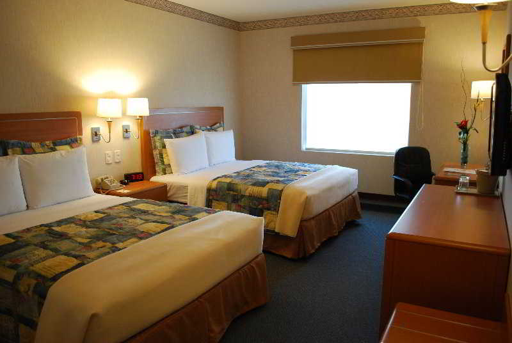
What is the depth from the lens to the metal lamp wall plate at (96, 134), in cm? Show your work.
Opposite edges: (95, 126), (96, 142)
True span parallel to the image plane ≈ 14.3 cm
Span in the image = sqrt((96 - 95)^2 + (142 - 126)^2) = 16 px
Focal length ≈ 380 px
Depth = focal length * true span / span in the image = 380 * 14.3 / 16 = 339.6 cm
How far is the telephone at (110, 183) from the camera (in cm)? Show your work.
Opposite edges: (95, 185), (122, 185)
True span parallel to the image plane ≈ 26.6 cm
Span in the image = 122 - 95 = 27 px
Depth = focal length * true span / span in the image = 380 * 26.6 / 27 = 374.4 cm
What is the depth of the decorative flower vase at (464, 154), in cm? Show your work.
Opposite edges: (465, 141), (464, 167)
True span parallel to the image plane ≈ 26.8 cm
Span in the image = sqrt((465 - 464)^2 + (167 - 141)^2) = 26 px
Depth = focal length * true span / span in the image = 380 * 26.8 / 26 = 391.7 cm
